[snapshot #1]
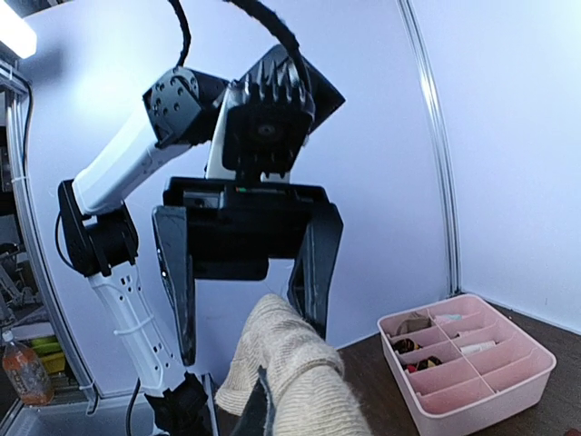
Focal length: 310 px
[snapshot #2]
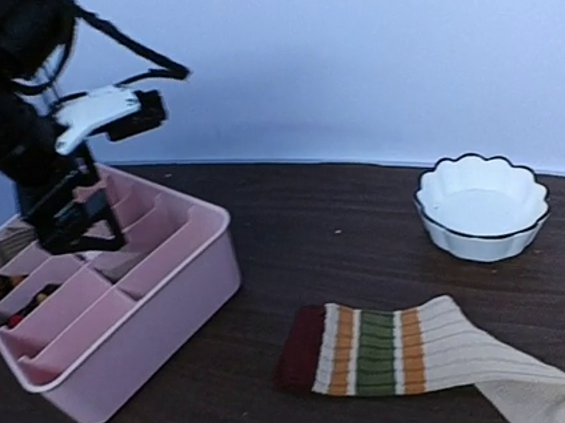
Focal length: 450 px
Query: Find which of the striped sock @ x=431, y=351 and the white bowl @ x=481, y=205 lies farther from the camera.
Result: the white bowl
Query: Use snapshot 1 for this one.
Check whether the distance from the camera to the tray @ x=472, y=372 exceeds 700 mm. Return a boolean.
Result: false
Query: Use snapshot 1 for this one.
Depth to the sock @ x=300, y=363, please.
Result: 72 mm
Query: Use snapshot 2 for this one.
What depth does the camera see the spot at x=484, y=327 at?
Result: 351 mm
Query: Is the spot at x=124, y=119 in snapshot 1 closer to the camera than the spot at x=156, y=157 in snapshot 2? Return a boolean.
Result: true
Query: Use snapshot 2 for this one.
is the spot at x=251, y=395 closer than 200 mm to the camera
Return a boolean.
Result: false
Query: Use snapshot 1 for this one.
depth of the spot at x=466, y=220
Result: 760 mm
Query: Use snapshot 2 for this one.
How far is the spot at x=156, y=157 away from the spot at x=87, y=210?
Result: 435 mm
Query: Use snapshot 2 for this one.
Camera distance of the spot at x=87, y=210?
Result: 332 mm
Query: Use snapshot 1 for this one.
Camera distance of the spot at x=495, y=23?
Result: 500 mm
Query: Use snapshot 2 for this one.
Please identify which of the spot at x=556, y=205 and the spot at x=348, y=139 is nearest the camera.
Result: the spot at x=556, y=205
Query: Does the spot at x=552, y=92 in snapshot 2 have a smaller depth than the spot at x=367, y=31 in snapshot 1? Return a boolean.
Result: true
